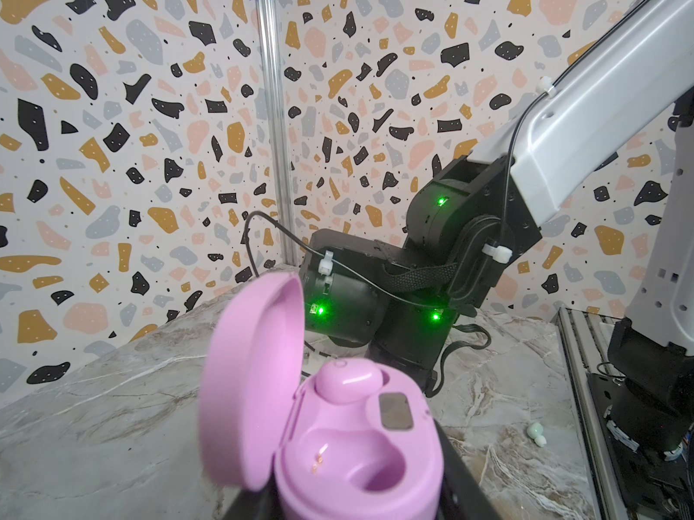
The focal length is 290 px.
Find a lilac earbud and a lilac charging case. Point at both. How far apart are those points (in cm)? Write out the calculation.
Lilac earbud: at (347, 380), depth ≈ 8.5 cm
Lilac charging case: at (342, 432), depth ≈ 7.3 cm
Offset in the image plane ≈ 0.8 cm
Depth offset = 8.5 − 7.3 = 1.2 cm
Straight-line distance = √(offset in the image plane² + depth offset²) = √(0.8² + 1.2²) = 1.4 cm
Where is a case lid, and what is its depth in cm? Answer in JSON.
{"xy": [234, 412], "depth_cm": 5.8}
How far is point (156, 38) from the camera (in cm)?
51.3
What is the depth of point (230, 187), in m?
0.702
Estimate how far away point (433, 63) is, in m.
0.613
